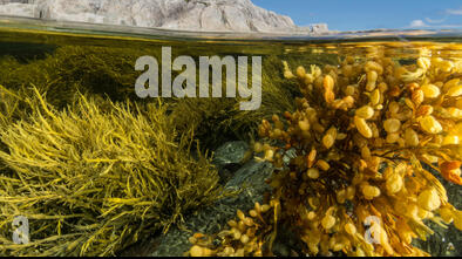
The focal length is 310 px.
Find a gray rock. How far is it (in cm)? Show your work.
Location: (216, 212)
Edge pixels: (131, 256), (269, 163)
Span in pixels = sqrt((269 - 131)^2 + (256 - 163)^2) = 166 px
Actual span ≈ 35.0 cm
Depth = focal length * actual span / span in pixels = 310 * 35.0 / 166 = 65.4 cm
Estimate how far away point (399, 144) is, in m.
0.438
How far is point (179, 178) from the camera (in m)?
0.687
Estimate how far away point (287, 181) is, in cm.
48.0
